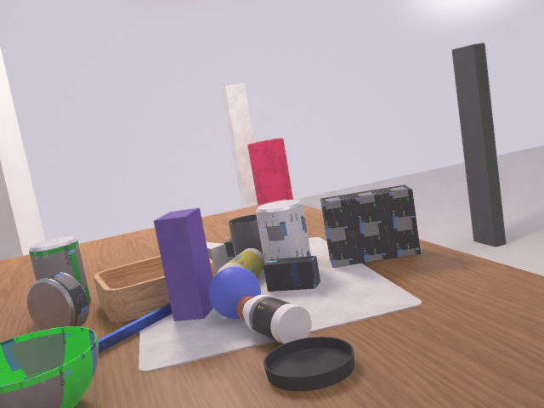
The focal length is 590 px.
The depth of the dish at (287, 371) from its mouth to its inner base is 1.1 centimetres.
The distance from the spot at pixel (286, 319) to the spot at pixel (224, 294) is 12.2 centimetres.
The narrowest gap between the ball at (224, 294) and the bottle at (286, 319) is 0.4 centimetres.
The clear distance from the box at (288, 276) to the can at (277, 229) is 2.3 centimetres.
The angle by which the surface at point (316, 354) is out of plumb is 90 degrees.
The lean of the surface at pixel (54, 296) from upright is 0 degrees.
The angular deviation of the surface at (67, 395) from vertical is 29 degrees.
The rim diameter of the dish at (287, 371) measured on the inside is 8.6 centimetres.
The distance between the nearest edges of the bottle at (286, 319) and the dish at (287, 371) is 1.0 centimetres.
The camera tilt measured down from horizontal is 9 degrees.
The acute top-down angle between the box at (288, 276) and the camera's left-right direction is 17 degrees.
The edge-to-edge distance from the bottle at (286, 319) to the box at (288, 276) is 11.1 centimetres.
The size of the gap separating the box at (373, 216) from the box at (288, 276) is 6.5 centimetres.
